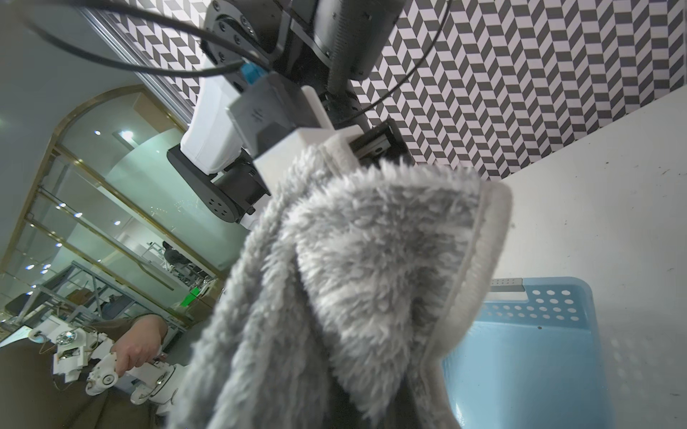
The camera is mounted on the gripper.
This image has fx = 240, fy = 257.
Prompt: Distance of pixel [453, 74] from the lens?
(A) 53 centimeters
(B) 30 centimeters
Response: A

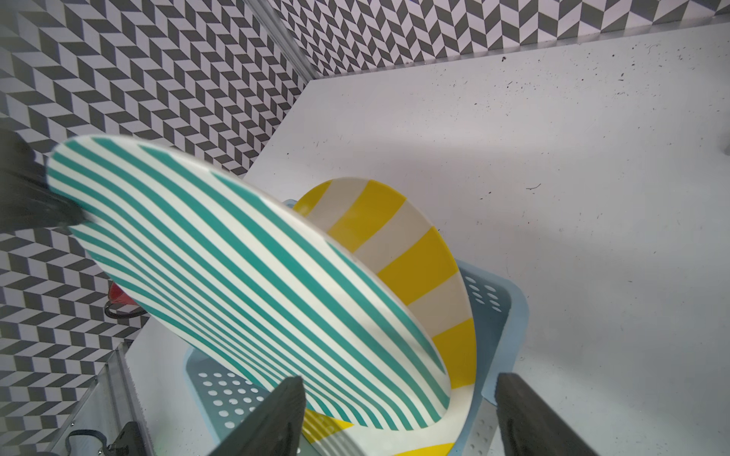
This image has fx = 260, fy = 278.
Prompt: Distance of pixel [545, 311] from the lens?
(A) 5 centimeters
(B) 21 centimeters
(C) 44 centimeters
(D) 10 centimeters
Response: B

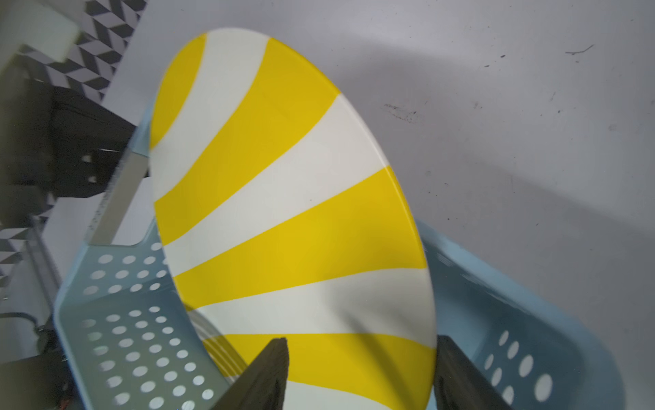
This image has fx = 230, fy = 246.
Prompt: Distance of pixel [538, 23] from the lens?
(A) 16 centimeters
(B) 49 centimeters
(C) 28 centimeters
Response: A

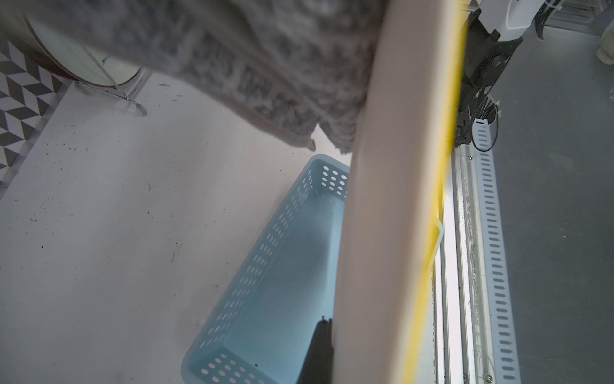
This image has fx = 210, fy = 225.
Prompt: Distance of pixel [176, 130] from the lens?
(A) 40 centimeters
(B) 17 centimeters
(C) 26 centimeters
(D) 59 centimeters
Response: A

